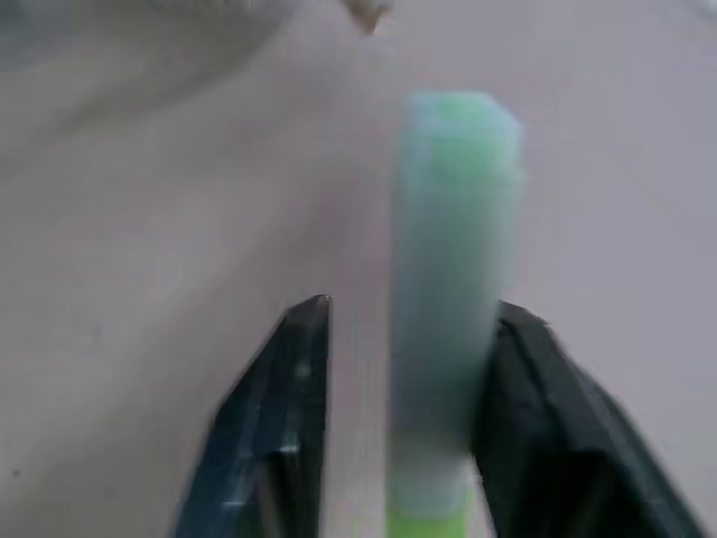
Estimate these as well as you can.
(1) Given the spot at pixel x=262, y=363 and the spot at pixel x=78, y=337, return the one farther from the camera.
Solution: the spot at pixel x=78, y=337
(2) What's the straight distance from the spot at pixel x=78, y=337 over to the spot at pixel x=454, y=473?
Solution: about 0.121 m
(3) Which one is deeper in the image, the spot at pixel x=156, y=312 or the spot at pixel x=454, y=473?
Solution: the spot at pixel x=156, y=312
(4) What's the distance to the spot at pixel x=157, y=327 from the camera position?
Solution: about 0.144 m
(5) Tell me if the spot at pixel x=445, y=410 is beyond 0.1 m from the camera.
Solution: no
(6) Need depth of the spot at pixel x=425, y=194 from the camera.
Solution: about 0.077 m
